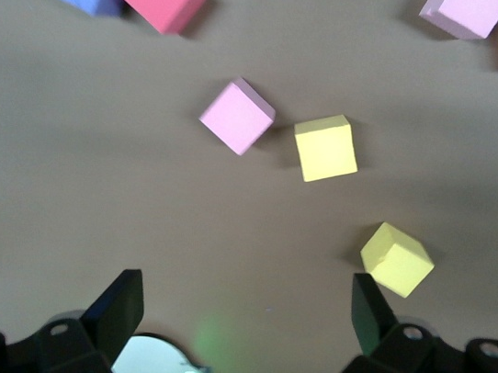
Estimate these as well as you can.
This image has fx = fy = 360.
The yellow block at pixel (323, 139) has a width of 6.2 cm.
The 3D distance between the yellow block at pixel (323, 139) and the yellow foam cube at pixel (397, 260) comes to 18.9 cm.
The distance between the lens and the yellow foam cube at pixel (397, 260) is 45.4 cm.
